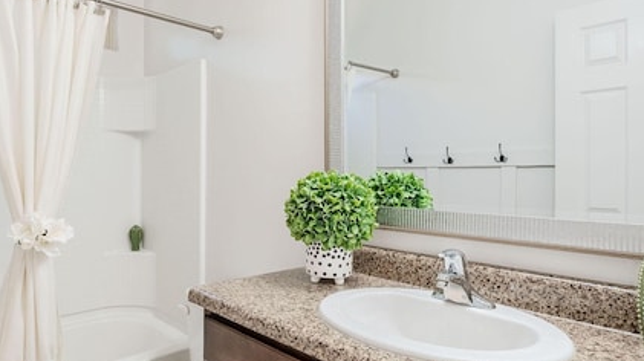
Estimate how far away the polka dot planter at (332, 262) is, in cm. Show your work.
Edge pixels: (305, 264), (353, 264)
Real size ≈ 13.9 cm
Size in pixels = 353 - 305 = 48 px
Focal length ≈ 420 px
Depth = focal length · real size / size in pixels = 420 · 13.9 / 48 = 121.6 cm
